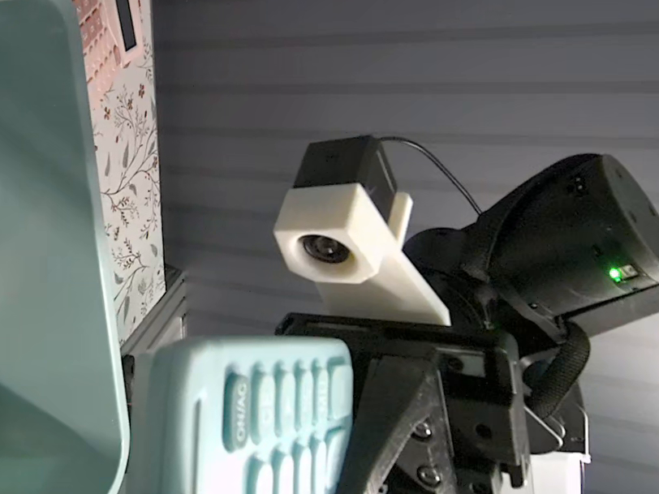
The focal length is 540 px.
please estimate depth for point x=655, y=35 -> Roughly 0.692 metres.
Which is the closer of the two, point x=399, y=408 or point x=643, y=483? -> That would be point x=399, y=408.
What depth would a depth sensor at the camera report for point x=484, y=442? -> It's about 0.226 metres away.
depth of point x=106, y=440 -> Roughly 0.326 metres.
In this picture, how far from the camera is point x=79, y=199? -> It's about 0.263 metres away.
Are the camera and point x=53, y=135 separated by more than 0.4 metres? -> no
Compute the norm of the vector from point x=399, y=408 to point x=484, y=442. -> Around 0.042 metres, point to point.
